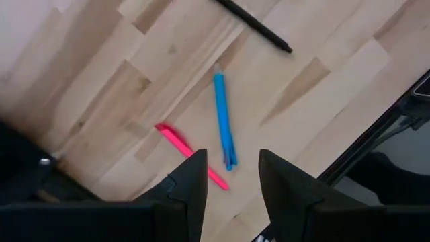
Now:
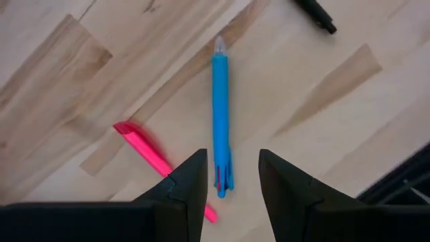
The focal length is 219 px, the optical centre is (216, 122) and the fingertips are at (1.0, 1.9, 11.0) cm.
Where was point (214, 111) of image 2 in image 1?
[218, 111]
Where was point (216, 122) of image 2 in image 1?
[220, 118]
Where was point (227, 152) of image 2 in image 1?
[230, 139]
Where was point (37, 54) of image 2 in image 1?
[106, 86]
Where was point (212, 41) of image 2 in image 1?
[212, 66]
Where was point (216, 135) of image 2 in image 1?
[221, 128]
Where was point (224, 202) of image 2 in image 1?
[231, 174]
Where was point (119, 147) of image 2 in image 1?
[158, 140]
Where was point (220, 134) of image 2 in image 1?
[223, 126]
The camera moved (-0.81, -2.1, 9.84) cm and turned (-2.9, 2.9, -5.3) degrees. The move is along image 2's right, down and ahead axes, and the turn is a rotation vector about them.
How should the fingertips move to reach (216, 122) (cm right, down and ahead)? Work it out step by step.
In image 1: (220, 118)
Lens distortion: small, but the point shifts too little to triangulate reliably
Depth ≈ 19.1 cm
Right of the camera = (x − centre x) × depth / focal length = (216 − 216) × 19.1 / 219 = 0.0 cm
Down from the camera = (y − centre y) × depth / focal length = (122 − 122) × 19.1 / 219 = 0.0 cm
Offset = (right, down, depth) − fingertips = (0.0, 0.0, 19.1) − (1.0, 1.9, 11.0) = (-1.0, -1.9, 8.1) cm
Would closing now pinch that exact spot? no
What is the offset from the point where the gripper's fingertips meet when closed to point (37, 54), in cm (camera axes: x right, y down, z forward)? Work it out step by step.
In image 1: (106, 86)
Lens distortion: small
Without the rotation = (106, 86) rotated by (2.9, -2.9, 5.3) degrees = (95, 62)
Parallax in x = 95 − 37 = 58 px
Pixels from centre = 95 − 216 = -121 px
Depth = (focal length × move right − pixels from centre × move ahead) / parallax = (219 × (-0.81) − (-121) × 9.84) / 58 = (-177.39 − (-1190.64)) / 58 = 1013.25 / 58 = 17.5 cm
Right of the camera ≈ -14.6 cm
Down from the camera ≈ -5.5 cm
Offset = (right, down, depth) − fingertips = (-14.6, -5.5, 17.5) − (1.0, 1.9, 11.0) = (-15.6, -7.4, 6.5) cm
Would closing now pinch that exact spot? no
